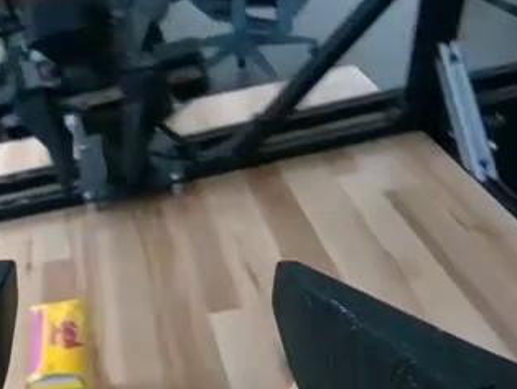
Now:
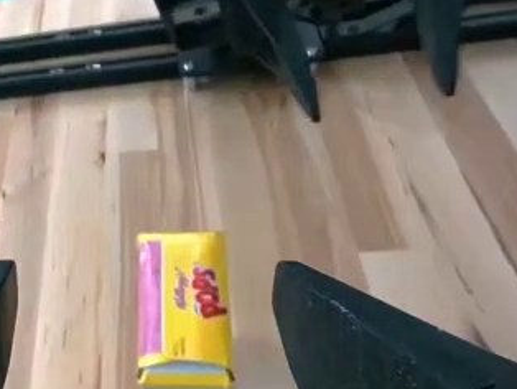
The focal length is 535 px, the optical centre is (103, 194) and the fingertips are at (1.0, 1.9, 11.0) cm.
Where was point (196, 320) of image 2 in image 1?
[62, 351]
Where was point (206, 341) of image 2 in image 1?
[68, 362]
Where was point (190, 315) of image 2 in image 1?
[58, 349]
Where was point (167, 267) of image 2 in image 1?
[46, 323]
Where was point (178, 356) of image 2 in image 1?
[51, 371]
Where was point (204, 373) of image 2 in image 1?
[68, 381]
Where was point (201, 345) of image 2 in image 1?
[65, 364]
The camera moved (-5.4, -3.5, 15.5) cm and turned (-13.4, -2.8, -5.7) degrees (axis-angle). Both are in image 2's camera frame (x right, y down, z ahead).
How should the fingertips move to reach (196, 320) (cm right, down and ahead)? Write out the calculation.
Same point in image 1: (62, 351)
Lens distortion: small
Corrected for the turn = (62, 351) rotated by (13.4, 2.8, 5.7) degrees = (81, 218)
Parallax in x = 81 - 196 = -115 px
Pixels from centre = 81 - 103 = -22 px
Depth = (focal length · move right - pixels from centre · move ahead) / parallax = (535 · (-5.4) - (-22) · 15.5) / (-115) = (-2889 - (-341)) / (-115) = -2548 / (-115) = 22.2 cm
Right of the camera = (x - centre x) · depth / focal length = (196 - 103) · 22.2 / 535 = 3.9 cm
Down from the camera = (y - centre y) · depth / focal length = (320 - 194) · 22.2 / 535 = 5.2 cm
Offset = (right, down, depth) - fingertips = (3.9, 5.2, 22.2) - (1.0, 1.9, 11.0) = (2.9, 3.3, 11.2) cm
Would the fingertips close on that exact spot? no
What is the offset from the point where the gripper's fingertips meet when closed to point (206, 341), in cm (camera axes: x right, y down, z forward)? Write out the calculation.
Same point in image 1: (68, 362)
Lens distortion: small
Corrected for the turn = (68, 362) rotated by (13.4, 2.8, 5.7) degrees = (86, 229)
Parallax in x = 86 - 206 = -120 px
Pixels from centre = 86 - 103 = -17 px
Depth = (focal length · move right - pixels from centre · move ahead) / parallax = (535 · (-5.4) - (-17) · 15.5) / (-120) = (-2889 - (-263.5)) / (-120) = -2625.5 / (-120) = 21.9 cm
Right of the camera = (x - centre x) · depth / focal length = (206 - 103) · 21.9 / 535 = 4.2 cm
Down from the camera = (y - centre y) · depth / focal length = (341 - 194) · 21.9 / 535 = 6.0 cm
Offset = (right, down, depth) - fingertips = (4.2, 6.0, 21.9) - (1.0, 1.9, 11.0) = (3.2, 4.1, 10.9) cm
Would the fingertips close on that exact spot? no
